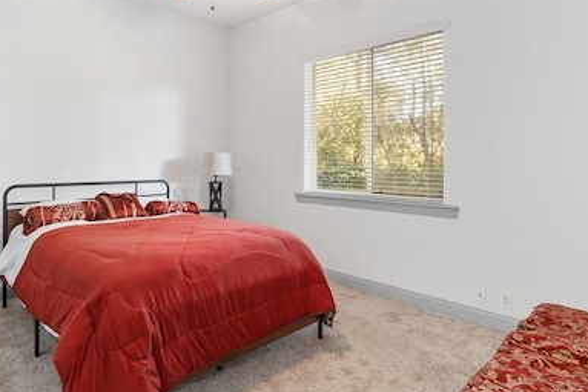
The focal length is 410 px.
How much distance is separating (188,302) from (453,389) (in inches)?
59.6

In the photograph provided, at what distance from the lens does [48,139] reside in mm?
3590

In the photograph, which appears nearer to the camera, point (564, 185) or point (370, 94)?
point (564, 185)

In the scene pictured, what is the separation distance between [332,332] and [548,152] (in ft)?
6.33

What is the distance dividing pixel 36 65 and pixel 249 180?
2.59 meters

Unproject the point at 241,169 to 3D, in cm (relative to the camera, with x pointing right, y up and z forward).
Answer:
(-68, 34, 506)

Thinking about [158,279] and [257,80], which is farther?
[257,80]

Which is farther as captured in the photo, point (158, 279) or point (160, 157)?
point (160, 157)

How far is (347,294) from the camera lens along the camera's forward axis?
12.7 feet

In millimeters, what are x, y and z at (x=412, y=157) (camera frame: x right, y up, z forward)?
(1013, 350, 3651)

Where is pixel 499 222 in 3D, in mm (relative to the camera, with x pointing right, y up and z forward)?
(1477, -173, 3149)

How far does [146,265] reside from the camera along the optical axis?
6.78 ft

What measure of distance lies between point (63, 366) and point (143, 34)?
3.61 meters

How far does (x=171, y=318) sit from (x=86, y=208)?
1.87 meters

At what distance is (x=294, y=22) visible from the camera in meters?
4.35

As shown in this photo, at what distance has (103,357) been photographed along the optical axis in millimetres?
1765

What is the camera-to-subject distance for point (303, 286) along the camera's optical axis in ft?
8.95

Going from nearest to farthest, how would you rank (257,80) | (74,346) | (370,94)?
(74,346), (370,94), (257,80)

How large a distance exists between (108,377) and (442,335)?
2266 millimetres

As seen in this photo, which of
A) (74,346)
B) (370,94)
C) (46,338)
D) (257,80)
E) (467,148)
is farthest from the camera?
(257,80)

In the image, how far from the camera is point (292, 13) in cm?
435

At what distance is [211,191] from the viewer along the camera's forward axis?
15.7 feet

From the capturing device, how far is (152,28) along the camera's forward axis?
4.29 meters
